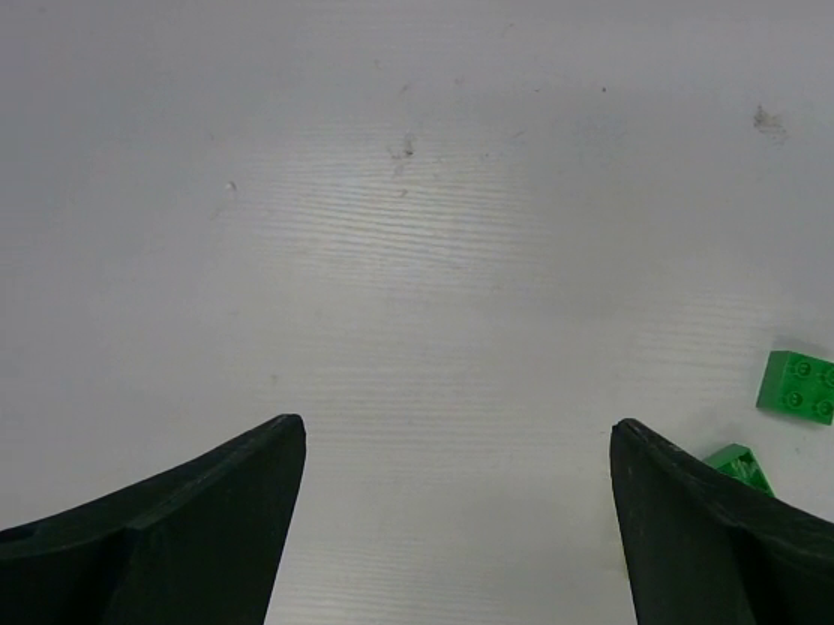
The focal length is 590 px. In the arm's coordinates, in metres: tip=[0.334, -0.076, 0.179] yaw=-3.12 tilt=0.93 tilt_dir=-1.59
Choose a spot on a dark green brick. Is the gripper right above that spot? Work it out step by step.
Dark green brick: pixel (801, 384)
Going straight down, the gripper lands at: (451, 408)
Offset right in the image ≈ 0.176 m
Offset up in the image ≈ 0.012 m
Image right, in the arm's axes = (cos(yaw), sin(yaw)) = (cos(-3.12), sin(-3.12)) = (-1.000, -0.022)
Image up, in the arm's axes = (-sin(yaw), cos(yaw)) = (0.022, -1.000)
Move = offset right × image right + offset up × image up = 0.176 × (-1.000, -0.022) + 0.012 × (0.022, -1.000) = (-0.176, -0.016) m
New position = tip + move = (0.334, -0.076) + (-0.176, -0.016) = (0.158, -0.092) m
Distance to move = √((-0.176)² + (-0.016)²) = 0.177 m
Lined up (within 0.02 m)? 0.177 ≥ 0.02, so no
